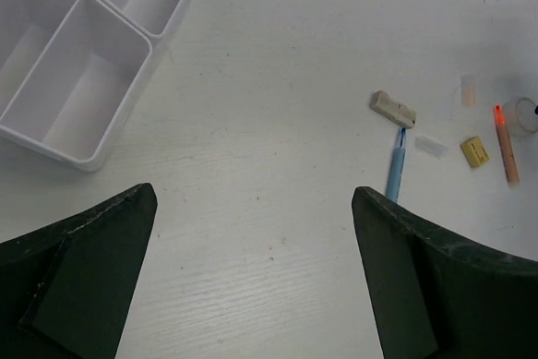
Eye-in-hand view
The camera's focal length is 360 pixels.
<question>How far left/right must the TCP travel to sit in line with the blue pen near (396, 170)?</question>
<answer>right: 14.4 cm</answer>
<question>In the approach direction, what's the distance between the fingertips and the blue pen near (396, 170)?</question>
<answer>15.0 cm</answer>
